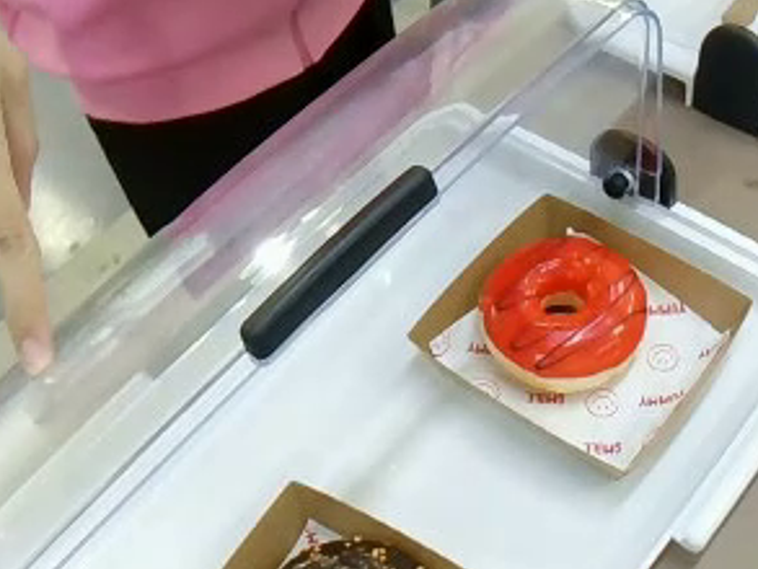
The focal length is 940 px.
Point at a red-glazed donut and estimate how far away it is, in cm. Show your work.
Position in the image: (562, 303)
Edge pixels: (482, 314), (645, 314)
Size in the image = 645 - 482 = 163 px
Physical size: about 8.8 cm
Distance from the camera = focal length * physical size / size in the image = 940 * 8.8 / 163 = 50.7 cm
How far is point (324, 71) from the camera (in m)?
0.777
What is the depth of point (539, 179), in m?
0.572
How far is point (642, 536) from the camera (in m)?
0.457
